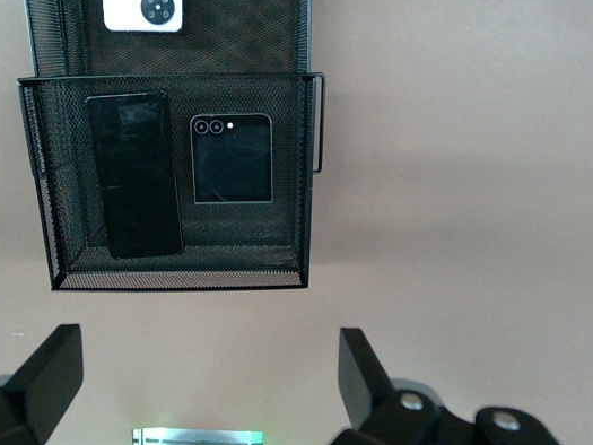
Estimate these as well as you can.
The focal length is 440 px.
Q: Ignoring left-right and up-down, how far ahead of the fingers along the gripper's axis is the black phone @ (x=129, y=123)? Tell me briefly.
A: 226mm along the approach axis.
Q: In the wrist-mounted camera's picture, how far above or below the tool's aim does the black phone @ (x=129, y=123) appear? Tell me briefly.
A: Should be 82mm up.
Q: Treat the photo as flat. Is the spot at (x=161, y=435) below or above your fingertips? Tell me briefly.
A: In the photo, the spot at (x=161, y=435) is below the fingertips.
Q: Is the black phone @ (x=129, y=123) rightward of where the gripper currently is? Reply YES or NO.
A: NO
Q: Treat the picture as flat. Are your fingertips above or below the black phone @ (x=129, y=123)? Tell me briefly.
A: The fingertips appear below the black phone @ (x=129, y=123) in the picture.
